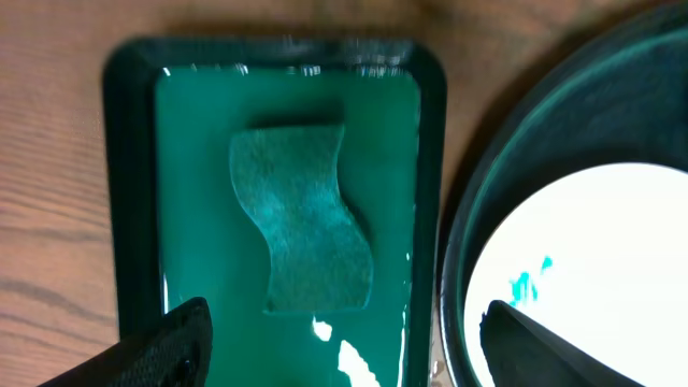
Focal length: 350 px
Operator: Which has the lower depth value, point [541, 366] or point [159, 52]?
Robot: point [541, 366]
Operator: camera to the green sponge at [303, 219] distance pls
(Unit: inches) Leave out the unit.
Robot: 8.4
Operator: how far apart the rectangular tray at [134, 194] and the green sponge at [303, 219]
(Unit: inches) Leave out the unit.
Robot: 4.3
